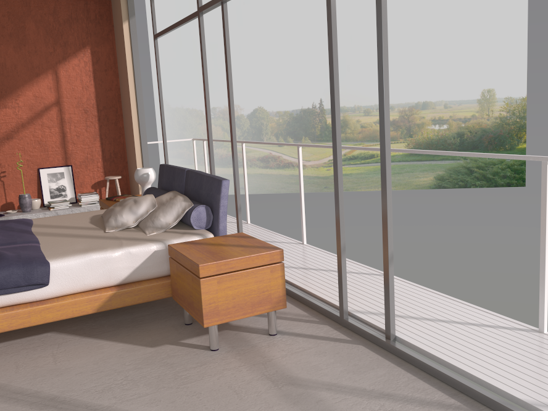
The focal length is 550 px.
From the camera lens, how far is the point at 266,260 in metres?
3.38

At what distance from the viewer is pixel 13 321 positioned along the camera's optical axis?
336 centimetres

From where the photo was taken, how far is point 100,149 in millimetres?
8027

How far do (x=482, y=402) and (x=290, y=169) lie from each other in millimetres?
22128

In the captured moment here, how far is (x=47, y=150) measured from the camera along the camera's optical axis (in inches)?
303

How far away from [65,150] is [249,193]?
17.5 meters

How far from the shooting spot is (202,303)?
3.22m

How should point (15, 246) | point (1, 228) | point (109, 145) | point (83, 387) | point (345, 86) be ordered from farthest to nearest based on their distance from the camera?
point (345, 86)
point (109, 145)
point (1, 228)
point (15, 246)
point (83, 387)

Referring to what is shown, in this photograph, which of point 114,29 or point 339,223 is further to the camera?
point 114,29

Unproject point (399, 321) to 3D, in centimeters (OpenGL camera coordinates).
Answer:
(78, -73, -344)

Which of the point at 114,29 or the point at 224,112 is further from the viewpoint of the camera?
the point at 224,112

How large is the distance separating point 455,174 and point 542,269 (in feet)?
69.0

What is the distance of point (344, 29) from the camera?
23006 mm

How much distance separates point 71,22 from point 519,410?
24.2 feet

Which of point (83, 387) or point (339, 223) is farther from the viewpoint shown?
point (339, 223)

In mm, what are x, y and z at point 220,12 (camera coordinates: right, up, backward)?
(-2381, 8496, -23942)

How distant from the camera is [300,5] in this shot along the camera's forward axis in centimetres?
2319

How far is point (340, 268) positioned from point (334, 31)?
1.48m

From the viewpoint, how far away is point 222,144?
25.0 metres

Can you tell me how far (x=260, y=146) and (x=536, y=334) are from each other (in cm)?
2188

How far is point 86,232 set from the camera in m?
4.28

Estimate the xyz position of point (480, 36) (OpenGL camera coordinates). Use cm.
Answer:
(825, 678, -2198)

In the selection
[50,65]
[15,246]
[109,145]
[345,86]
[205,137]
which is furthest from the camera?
[205,137]
